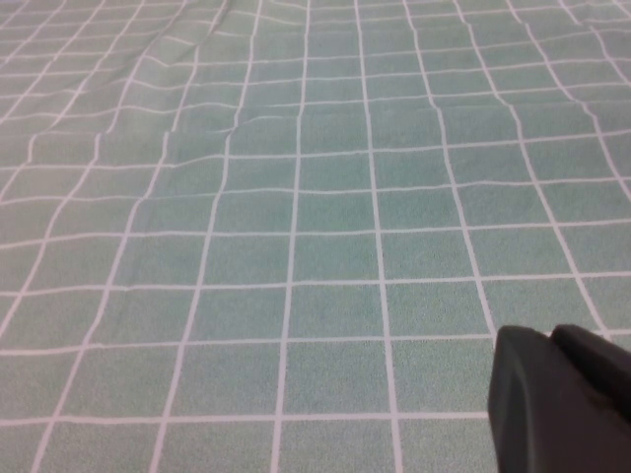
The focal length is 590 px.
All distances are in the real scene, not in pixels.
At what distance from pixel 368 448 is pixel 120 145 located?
299 mm

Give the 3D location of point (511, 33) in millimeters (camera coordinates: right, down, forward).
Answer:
(172, -183, 517)

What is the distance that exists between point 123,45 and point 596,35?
0.428 meters

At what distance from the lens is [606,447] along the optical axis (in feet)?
0.222

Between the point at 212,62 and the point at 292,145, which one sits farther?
the point at 212,62

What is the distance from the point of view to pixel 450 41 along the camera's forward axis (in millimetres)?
516

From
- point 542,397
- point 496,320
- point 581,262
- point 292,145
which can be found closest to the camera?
point 542,397

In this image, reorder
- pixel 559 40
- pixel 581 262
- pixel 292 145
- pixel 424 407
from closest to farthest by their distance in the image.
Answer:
pixel 424 407 < pixel 581 262 < pixel 292 145 < pixel 559 40

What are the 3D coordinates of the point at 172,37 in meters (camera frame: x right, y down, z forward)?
(-0.134, -0.199, 0.574)

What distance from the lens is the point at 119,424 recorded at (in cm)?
26.1

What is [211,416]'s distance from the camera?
0.854ft

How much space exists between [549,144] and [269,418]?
25.4cm

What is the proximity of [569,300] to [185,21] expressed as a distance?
47.5 cm

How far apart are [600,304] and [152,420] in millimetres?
213

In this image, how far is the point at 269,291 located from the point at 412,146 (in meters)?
0.154

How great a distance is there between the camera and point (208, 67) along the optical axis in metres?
0.522

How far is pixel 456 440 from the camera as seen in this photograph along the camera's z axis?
0.790 feet

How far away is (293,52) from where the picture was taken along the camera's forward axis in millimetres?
530

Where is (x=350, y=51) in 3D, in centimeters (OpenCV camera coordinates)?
(3.4, -16.9, 52.1)

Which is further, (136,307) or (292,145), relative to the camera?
(292,145)

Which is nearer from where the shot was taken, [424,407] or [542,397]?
[542,397]

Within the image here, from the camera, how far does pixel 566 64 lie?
463mm

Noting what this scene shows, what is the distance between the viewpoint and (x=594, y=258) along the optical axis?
307mm
